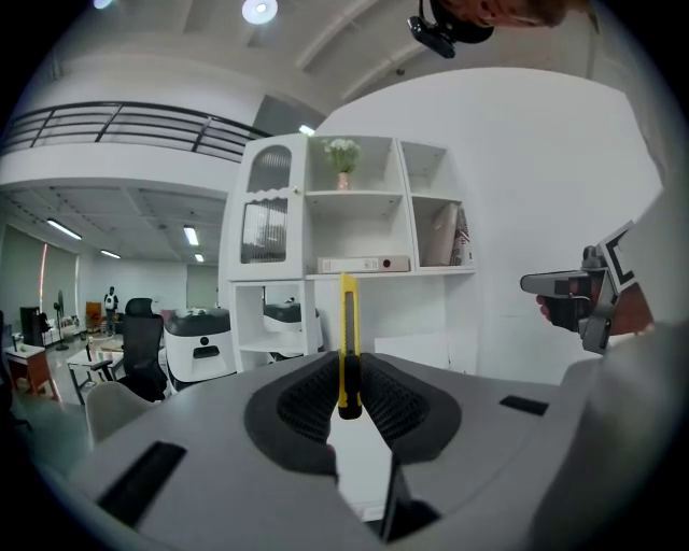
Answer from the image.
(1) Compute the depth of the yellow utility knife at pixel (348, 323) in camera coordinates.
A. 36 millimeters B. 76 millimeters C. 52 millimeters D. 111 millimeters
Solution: D
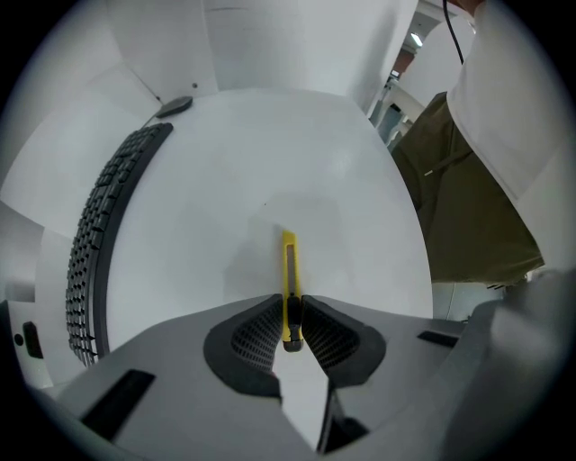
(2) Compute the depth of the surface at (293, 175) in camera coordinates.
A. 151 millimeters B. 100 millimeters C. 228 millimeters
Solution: A
